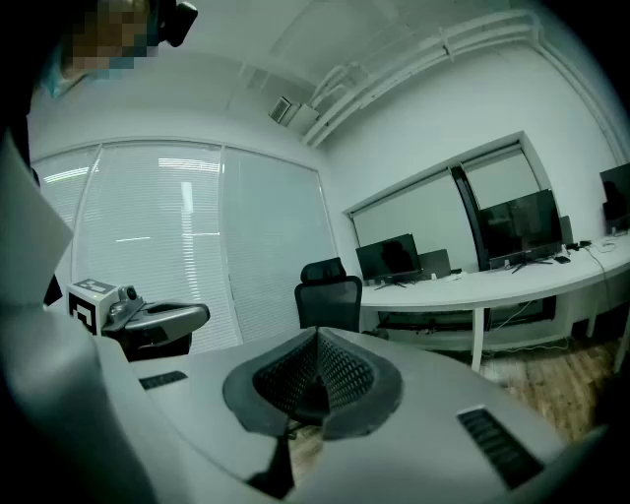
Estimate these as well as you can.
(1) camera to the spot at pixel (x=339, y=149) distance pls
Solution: 195.9 centimetres
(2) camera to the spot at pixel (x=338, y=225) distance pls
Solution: 189.8 centimetres
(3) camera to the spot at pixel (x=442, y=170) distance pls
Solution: 116.4 centimetres
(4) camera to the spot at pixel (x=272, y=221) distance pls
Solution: 132.5 centimetres
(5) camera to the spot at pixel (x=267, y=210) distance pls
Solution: 131.4 centimetres
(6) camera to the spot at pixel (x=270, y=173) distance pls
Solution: 142.6 centimetres
